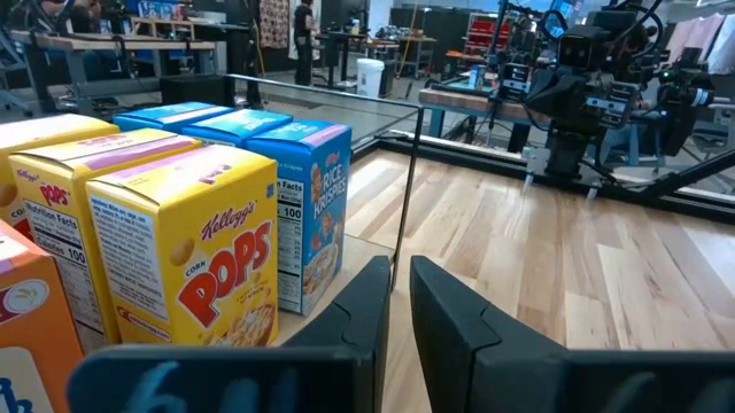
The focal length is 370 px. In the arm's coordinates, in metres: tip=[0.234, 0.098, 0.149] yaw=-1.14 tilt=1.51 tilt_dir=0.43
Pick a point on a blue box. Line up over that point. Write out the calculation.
Blue box: pixel (310, 207)
Going straight down, the gripper lands: below the image
Gap right in the image ≈ -0.045 m
Gap up in the image ≈ 0.112 m
Image right, in the arm's axes = (cos(yaw), sin(yaw)) = (cos(-1.14), sin(-1.14)) = (0.418, -0.909)
Image up, in the arm's axes = (-sin(yaw), cos(yaw)) = (0.909, 0.418)
Move = gap right × image right + gap up × image up = -0.045 × (0.418, -0.909) + 0.112 × (0.909, 0.418) = (0.083, 0.088) m
Goal = tip + move = (0.234, 0.098) + (0.083, 0.088) = (0.317, 0.186) m
Length of the move = √(0.083² + 0.088²) = 0.121 m
Already lined up (within 0.02 m)? 0.121 ≥ 0.02, so no
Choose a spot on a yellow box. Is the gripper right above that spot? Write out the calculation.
Yellow box: pixel (202, 248)
Going straight down, the gripper lands: below the image
Gap right in the image ≈ -0.082 m
Gap up in the image ≈ 0.047 m
Image right, in the arm's axes = (cos(yaw), sin(yaw)) = (cos(-1.14), sin(-1.14)) = (0.418, -0.909)
Image up, in the arm's axes = (-sin(yaw), cos(yaw)) = (0.909, 0.418)
Move = gap right × image right + gap up × image up = -0.082 × (0.418, -0.909) + 0.047 × (0.909, 0.418) = (0.008, 0.094) m
Goal = tip + move = (0.234, 0.098) + (0.008, 0.094) = (0.242, 0.192) m
Length of the move = √(0.008² + 0.094²) = 0.094 m
Lined up (within 0.02 m)? 0.094 ≥ 0.02, so no
